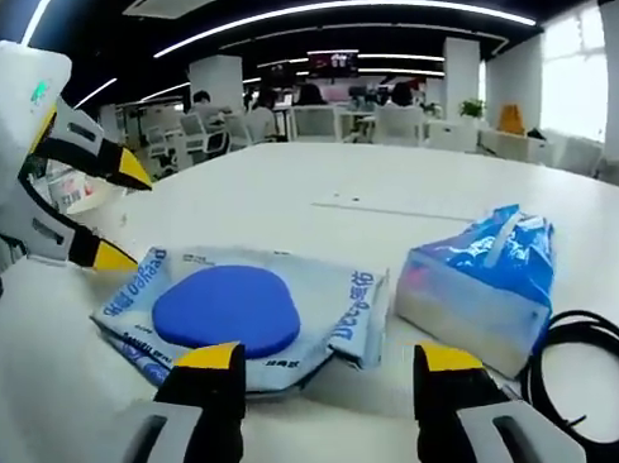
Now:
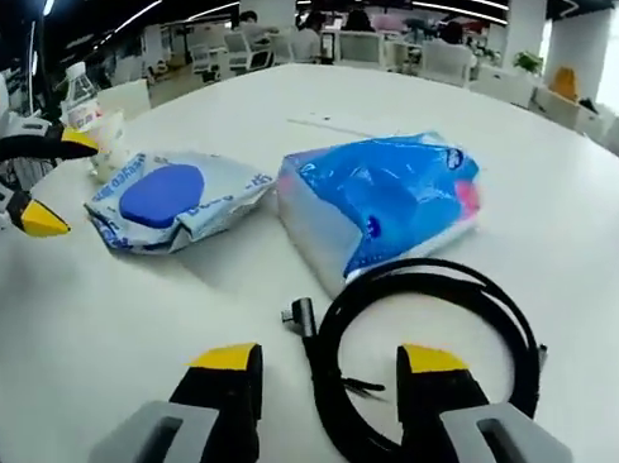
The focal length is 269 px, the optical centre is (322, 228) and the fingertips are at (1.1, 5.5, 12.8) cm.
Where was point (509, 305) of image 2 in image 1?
out of view
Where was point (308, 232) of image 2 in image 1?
[470, 326]
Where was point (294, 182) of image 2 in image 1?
[438, 276]
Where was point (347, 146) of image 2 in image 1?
[469, 230]
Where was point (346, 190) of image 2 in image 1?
[524, 274]
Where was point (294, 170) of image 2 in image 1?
[439, 263]
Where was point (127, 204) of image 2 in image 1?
[167, 321]
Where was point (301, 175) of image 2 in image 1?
[455, 267]
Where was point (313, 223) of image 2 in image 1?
[479, 315]
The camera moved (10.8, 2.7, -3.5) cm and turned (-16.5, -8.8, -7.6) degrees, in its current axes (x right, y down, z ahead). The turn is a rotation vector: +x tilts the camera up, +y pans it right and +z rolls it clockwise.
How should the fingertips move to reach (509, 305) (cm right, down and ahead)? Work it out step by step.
Same point in image 1: out of view, so can't triangulate
Depth by eye ≈ 13.4 cm
Right of the camera ≈ 11.7 cm
Down from the camera ≈ 4.9 cm
Offset = (right, down, depth) - fingertips = (11.7, 4.9, 13.4) - (1.1, 5.5, 12.8) = (10.6, -0.6, 0.6) cm
Between the fingers? no
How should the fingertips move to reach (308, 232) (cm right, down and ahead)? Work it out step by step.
Same point in image 1: (470, 326)
Lens distortion: too large to triangulate
Depth by eye ≈ 16.1 cm
Right of the camera = (x - centre x) · depth / focal length = (308 - 322) · 16.1 / 269 = -0.8 cm
Down from the camera = (y - centre y) · depth / focal length = (232 - 228) · 16.1 / 269 = 0.2 cm
Offset = (right, down, depth) - fingertips = (-0.8, 0.2, 16.1) - (1.1, 5.5, 12.8) = (-1.9, -5.3, 3.3) cm
Between the fingers? no
